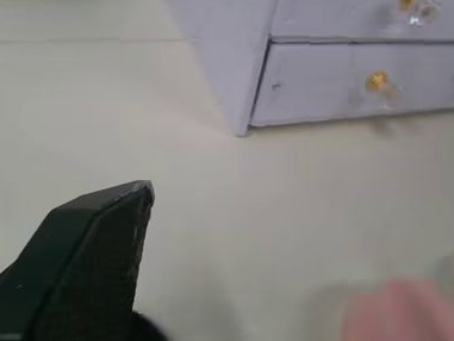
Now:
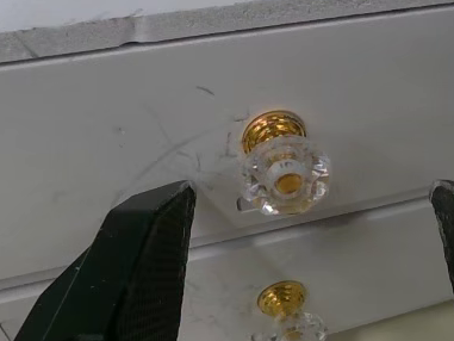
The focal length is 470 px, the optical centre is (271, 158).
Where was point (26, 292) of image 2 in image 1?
[299, 49]
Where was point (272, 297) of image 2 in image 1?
[378, 79]
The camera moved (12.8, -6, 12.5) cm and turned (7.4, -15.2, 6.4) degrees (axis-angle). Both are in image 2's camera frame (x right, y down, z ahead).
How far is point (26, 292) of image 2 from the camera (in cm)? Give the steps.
Same point in image 1: (299, 49)
Lens distortion: small
Without the rotation = (299, 49) rotated by (-7.4, 15.2, -6.4) degrees = (417, 98)
Parallax in x = 417 - 26 = 391 px
Pixels from centre = 417 - 271 = 146 px
Depth = (focal length * move right - pixels from centre * move ahead) / parallax = (470 * 12.8 - 146 * 12.5) / 391 = (6016 - 1825) / 391 = 4191 / 391 = 10.7 cm
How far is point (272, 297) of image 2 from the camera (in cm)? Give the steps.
Same point in image 1: (378, 79)
Lens distortion: small
Without the rotation = (378, 79) rotated by (-7.4, 15.2, -6.4) degrees = (511, 116)
Parallax in x = 511 - 272 = 239 px
Pixels from centre = 511 - 271 = 240 px
Depth = (focal length * move right - pixels from centre * move ahead) / parallax = (470 * 12.8 - 240 * 12.5) / 239 = (6016 - 3000) / 239 = 3016 / 239 = 12.6 cm
